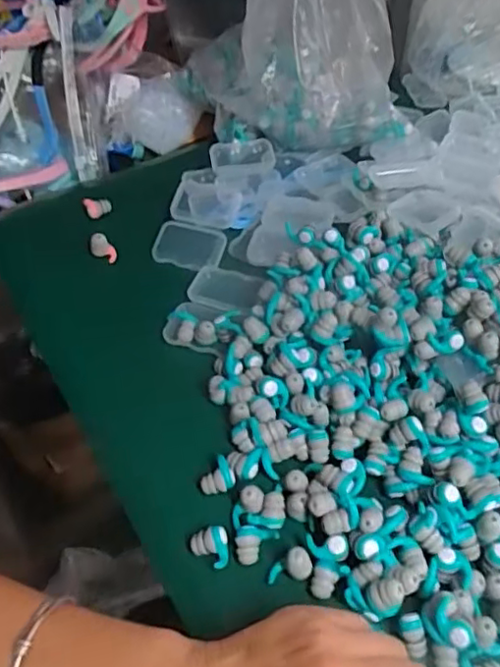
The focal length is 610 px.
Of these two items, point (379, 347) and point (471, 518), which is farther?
point (379, 347)

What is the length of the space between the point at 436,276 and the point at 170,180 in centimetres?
25.0

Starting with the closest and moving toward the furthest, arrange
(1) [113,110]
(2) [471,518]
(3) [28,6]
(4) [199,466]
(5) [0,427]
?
(2) [471,518], (4) [199,466], (3) [28,6], (1) [113,110], (5) [0,427]

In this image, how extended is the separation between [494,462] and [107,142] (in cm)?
46.9

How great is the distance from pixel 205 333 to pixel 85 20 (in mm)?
385

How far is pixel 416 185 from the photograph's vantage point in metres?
0.47

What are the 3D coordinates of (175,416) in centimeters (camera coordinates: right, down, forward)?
(-4.9, 5.5, 41.6)

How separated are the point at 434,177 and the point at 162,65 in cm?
33.4

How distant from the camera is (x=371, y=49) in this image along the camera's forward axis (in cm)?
51.1

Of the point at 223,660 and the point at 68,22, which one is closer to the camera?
the point at 223,660

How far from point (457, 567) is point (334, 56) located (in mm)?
417

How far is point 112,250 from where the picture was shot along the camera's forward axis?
48.6cm

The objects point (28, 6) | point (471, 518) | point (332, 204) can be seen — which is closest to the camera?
point (471, 518)

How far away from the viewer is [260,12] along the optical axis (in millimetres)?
483

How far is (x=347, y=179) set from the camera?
48.9 cm

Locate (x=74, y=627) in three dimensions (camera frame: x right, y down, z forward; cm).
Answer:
(-7.8, 13.1, 28.8)

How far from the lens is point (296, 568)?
0.32 m

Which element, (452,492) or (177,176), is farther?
(177,176)

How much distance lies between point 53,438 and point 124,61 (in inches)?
22.75

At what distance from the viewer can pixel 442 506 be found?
1.066 feet

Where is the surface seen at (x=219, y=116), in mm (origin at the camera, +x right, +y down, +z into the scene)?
(-26, -195, 537)

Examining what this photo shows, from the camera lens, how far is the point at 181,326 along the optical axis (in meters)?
0.43

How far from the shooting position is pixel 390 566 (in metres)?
0.31
